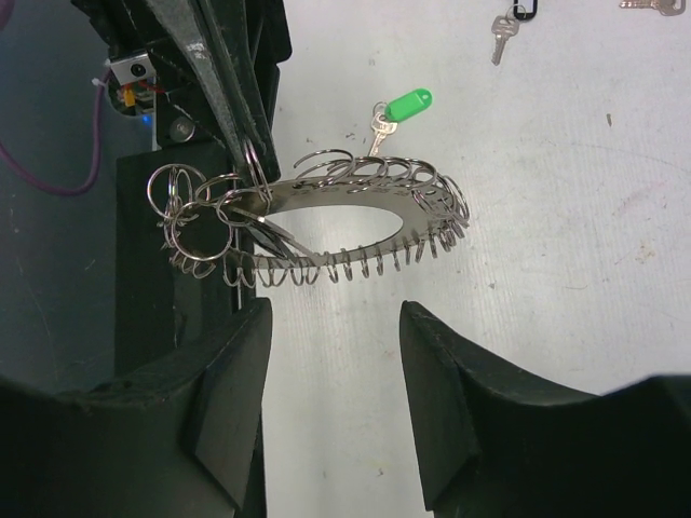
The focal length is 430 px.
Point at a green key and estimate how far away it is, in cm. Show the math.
Pixel: (416, 101)
Edges: (385, 116), (431, 94)
Size in pixels = sqrt((431 - 385)^2 + (116 - 94)^2) = 51 px
True size: about 5.0 cm
Distance = focal length * true size / size in pixels = 430 * 5.0 / 51 = 42.2 cm
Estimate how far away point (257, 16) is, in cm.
17.6
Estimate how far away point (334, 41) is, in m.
0.453
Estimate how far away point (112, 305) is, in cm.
45.1
